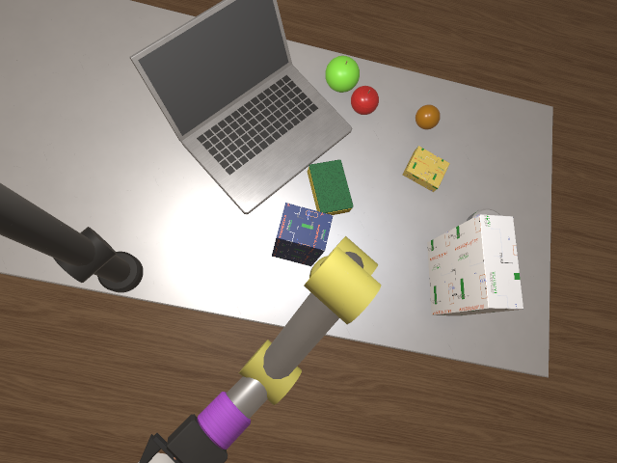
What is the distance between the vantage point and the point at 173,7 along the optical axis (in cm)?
205.5

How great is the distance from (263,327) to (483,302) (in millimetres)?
1188

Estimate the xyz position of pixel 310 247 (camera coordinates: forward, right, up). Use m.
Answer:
(0.705, 0.004, -0.028)

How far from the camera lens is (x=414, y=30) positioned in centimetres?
222.5

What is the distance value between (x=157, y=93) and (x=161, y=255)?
0.32 meters

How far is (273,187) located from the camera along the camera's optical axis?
0.88 metres

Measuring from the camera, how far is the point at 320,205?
862 mm

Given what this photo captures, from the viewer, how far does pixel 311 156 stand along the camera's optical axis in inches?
35.95

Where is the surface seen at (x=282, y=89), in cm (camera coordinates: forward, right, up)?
(94.5, -5.9, 33.0)

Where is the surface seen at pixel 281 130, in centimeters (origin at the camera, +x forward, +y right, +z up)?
(91.8, -6.2, 22.7)

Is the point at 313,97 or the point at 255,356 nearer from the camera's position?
the point at 255,356

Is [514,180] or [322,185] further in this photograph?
[514,180]

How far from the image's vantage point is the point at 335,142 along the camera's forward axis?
931mm

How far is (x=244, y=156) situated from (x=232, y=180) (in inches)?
2.41

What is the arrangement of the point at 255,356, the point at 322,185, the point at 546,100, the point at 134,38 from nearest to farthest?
the point at 255,356 < the point at 322,185 < the point at 134,38 < the point at 546,100

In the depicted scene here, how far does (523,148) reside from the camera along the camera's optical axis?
1.01m

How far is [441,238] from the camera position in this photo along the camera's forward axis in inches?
33.26

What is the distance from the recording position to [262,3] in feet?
2.73

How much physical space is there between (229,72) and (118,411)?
1373 mm

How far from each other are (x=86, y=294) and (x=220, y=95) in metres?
1.20

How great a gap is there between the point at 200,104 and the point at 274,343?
0.54m

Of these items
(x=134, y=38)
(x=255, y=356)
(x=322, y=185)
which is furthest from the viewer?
(x=134, y=38)
